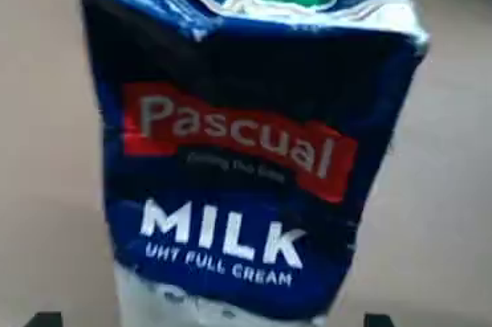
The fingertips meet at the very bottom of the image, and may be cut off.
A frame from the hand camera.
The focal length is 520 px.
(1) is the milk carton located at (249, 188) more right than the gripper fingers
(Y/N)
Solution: Y
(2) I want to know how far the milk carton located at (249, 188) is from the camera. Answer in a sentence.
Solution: The milk carton located at (249, 188) sits 133 mm from the camera.
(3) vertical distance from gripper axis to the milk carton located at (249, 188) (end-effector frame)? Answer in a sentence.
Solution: From the hand camera's perspective, the milk carton located at (249, 188) is offset from the gripper centerline by 44 mm up.
